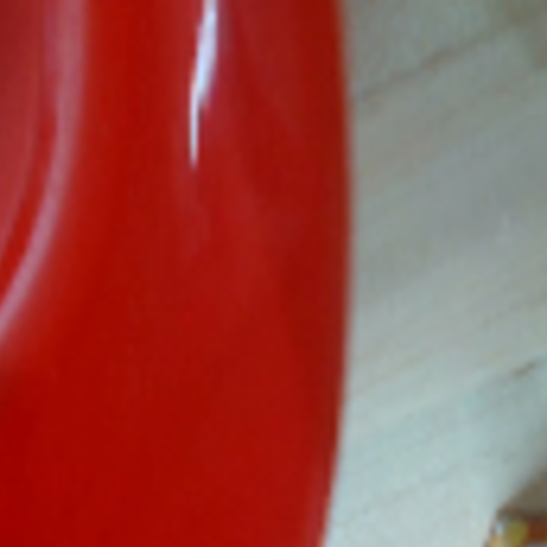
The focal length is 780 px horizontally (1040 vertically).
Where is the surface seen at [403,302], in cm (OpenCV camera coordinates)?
(1.5, 0.3, 9.2)

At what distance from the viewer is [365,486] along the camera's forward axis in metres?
0.104

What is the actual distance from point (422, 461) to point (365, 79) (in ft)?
0.137

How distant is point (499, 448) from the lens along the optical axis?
0.104 meters

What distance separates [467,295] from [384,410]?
0.050ft

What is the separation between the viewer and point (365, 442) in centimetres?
10.1

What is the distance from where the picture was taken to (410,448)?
0.102 meters

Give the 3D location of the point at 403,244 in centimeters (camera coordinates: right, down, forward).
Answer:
(1.5, -0.2, 8.9)

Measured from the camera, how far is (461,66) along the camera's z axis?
8.1 centimetres

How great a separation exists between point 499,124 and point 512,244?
0.012 m

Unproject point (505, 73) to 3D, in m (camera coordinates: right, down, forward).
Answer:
(0.024, -0.015, 0.082)

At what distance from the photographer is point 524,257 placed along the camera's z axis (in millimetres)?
92

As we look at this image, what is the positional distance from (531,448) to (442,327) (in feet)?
0.070

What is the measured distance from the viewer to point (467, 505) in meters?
0.108

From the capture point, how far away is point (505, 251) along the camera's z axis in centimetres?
9.1

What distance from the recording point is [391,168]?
8.5cm
